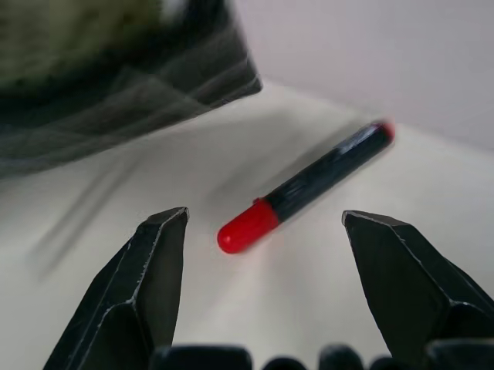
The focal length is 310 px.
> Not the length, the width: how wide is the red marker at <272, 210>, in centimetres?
2.1
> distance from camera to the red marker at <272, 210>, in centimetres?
19.5
